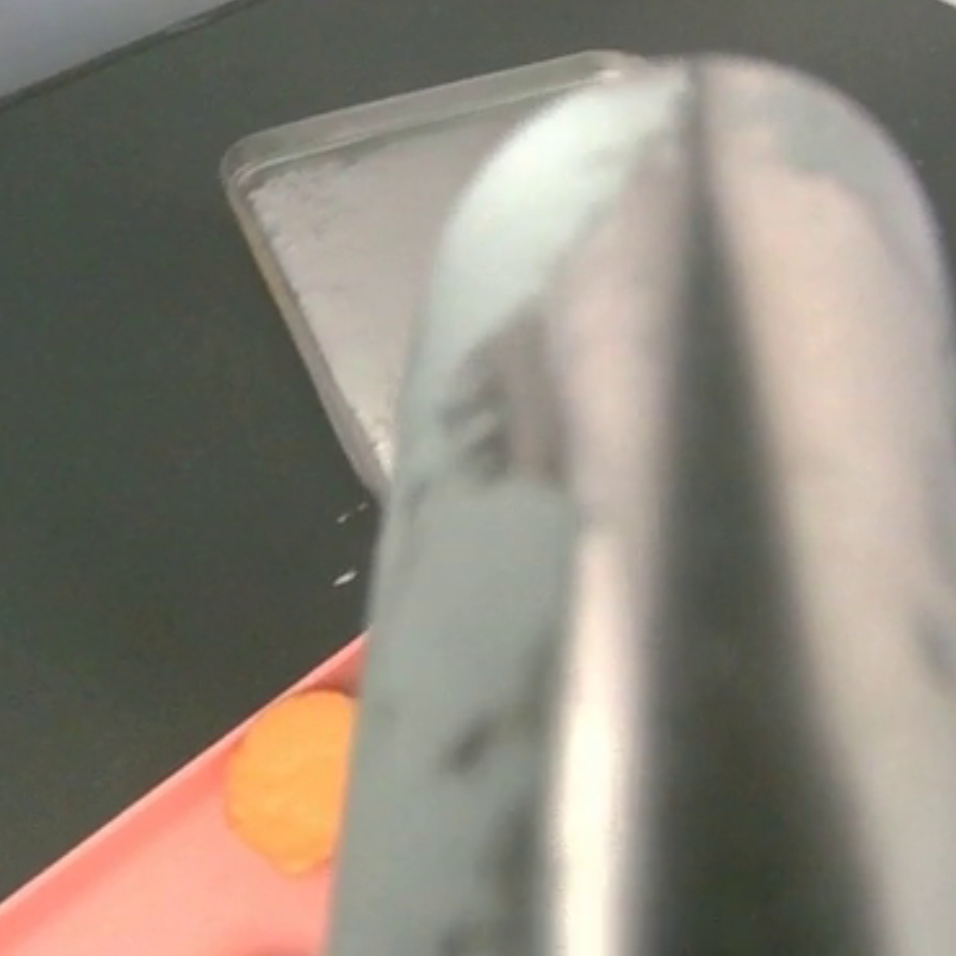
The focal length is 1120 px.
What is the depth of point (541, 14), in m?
0.53
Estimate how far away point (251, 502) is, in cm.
33.4
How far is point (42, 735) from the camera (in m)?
0.28
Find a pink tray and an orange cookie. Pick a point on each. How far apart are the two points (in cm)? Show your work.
Pink tray: pixel (164, 890), depth ≈ 25.7 cm
Orange cookie: pixel (293, 750), depth ≈ 26.5 cm
Gap in the image plane ≈ 4.1 cm
Depth gap = 26.5 − 25.7 = 0.8 cm
Total distance = √(gap in the image plane² + depth gap²) = √(4.1² + 0.8²) = 4.2 cm
